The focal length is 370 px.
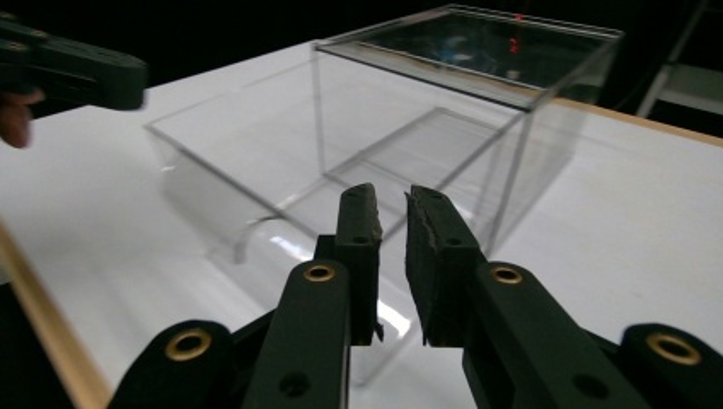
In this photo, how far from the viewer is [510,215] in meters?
0.260

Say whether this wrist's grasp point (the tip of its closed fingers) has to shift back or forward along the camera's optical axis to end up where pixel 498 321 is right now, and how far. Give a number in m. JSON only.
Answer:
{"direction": "back", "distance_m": 0.053}

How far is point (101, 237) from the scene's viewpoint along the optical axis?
26.4cm

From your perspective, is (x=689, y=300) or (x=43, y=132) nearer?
(x=689, y=300)

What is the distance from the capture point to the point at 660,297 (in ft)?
0.750

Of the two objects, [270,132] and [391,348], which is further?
[270,132]

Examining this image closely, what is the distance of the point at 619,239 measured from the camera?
26.7 centimetres

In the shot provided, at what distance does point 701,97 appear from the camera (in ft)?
4.038

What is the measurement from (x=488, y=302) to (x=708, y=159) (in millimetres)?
427

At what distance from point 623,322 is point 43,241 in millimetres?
383

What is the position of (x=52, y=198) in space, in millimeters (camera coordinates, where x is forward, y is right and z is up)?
(296, -249, 6)

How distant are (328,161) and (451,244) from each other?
0.253m

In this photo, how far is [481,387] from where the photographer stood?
6.8 centimetres

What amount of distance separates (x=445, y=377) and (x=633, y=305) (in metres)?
0.131

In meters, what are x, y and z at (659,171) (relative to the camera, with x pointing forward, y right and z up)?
(0.335, 0.273, 0.031)

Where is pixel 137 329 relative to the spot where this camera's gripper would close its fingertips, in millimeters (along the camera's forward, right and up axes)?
(96, -135, -62)

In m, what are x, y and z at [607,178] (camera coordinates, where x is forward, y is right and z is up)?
(0.326, 0.220, 0.024)

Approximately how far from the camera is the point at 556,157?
29.5 centimetres

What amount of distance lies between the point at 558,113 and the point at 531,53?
0.350 ft

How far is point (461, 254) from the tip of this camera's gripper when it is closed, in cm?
3.9

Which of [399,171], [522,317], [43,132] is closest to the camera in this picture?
[522,317]

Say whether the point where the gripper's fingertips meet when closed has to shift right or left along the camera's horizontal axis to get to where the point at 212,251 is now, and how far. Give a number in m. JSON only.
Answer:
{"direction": "left", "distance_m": 0.110}

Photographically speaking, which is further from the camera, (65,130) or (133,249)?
(65,130)

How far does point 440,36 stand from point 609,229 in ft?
0.703

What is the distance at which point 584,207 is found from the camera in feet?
0.966

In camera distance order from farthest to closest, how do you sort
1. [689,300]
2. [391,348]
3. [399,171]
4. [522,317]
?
[399,171]
[689,300]
[391,348]
[522,317]

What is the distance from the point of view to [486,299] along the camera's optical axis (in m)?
0.065
